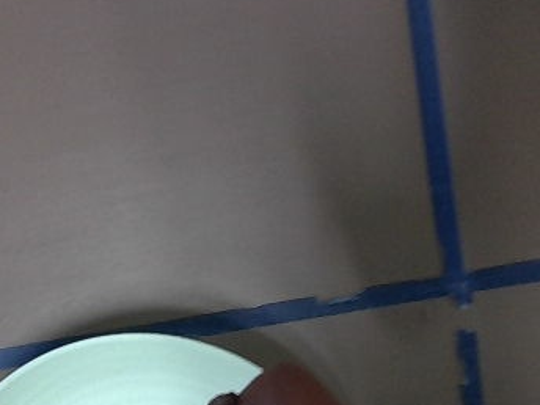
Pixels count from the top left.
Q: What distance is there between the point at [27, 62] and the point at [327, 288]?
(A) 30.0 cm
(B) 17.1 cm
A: B
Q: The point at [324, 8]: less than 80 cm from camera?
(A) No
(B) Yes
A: B
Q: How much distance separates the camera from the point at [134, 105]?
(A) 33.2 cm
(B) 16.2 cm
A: A
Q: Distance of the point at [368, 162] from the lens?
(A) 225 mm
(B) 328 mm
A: B
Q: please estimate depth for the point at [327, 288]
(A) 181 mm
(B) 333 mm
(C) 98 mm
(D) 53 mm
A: B
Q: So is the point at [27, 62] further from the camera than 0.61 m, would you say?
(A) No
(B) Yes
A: A
